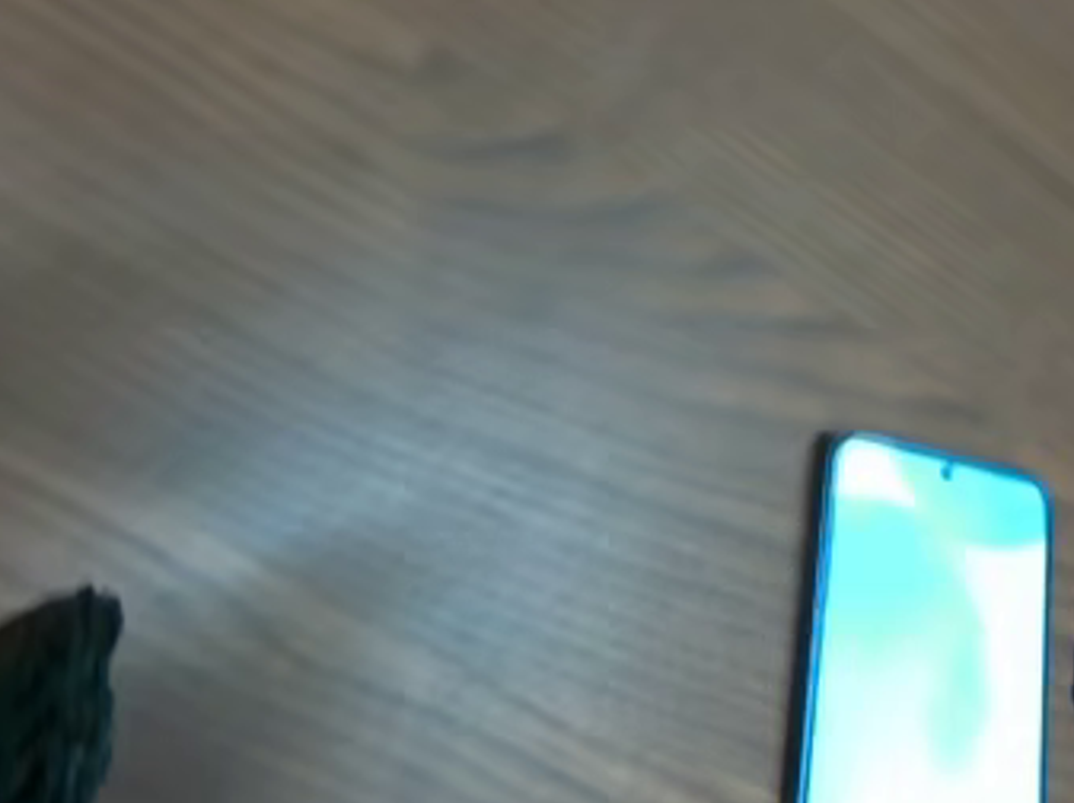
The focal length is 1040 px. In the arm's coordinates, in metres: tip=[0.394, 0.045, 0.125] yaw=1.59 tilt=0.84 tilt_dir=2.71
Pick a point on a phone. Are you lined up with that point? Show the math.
Phone: at (916, 788)
Spot straight below the gripper: (323, 617)
Gap right in the picture ≈ 0.143 m
Gap up in the picture ≈ -0.041 m
Picture right, in the arm's axes = (cos(yaw), sin(yaw)) = (cos(1.59), sin(1.59)) = (-0.019, 1.000)
Picture up, in the arm's axes = (-sin(yaw), cos(yaw)) = (-1.000, -0.019)
Move = gap right × picture right + gap up × picture up = 0.143 × (-0.019, 1.000) + (-0.041) × (-1.000, -0.019) = (0.038, 0.144) m
Goal = tip + move = (0.394, 0.045) + (0.038, 0.144) = (0.432, 0.189) m
Length of the move = √(0.038² + 0.144²) = 0.149 m
Lined up (within 0.02 m)? 0.149 ≥ 0.02, so no
